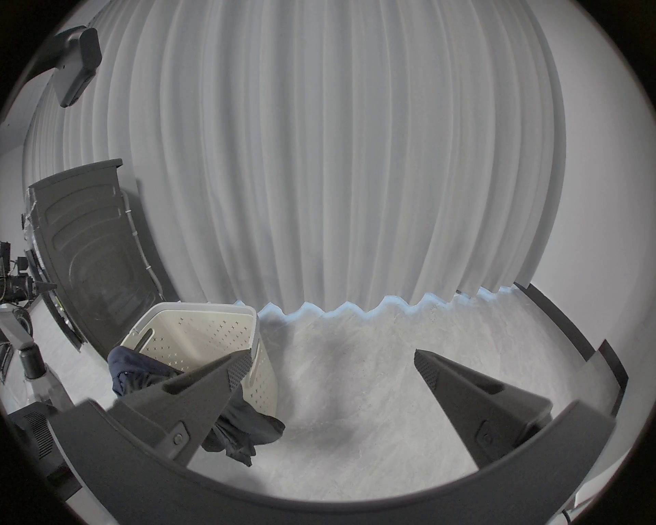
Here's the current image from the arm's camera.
Q1. Find the distance between the spot at pixel (x=455, y=260) and the spot at pixel (x=262, y=283). In cm, please.
A1. 94.8 centimetres

Q2. Estimate the camera's range to the spot at pixel (x=262, y=283). In cm, please.
A2. 81.3 centimetres

Q3. Measured from the camera, is the spot at pixel (x=407, y=359) farther than the spot at pixel (x=455, y=260)?
A3. no

Q4. Which of the spot at pixel (x=367, y=413) and the spot at pixel (x=472, y=178) is the camera farther from?
A4. the spot at pixel (x=472, y=178)

Q5. Determine the distance from the spot at pixel (x=472, y=178) to the spot at pixel (x=297, y=156). In cm, please.
A5. 72.4 centimetres

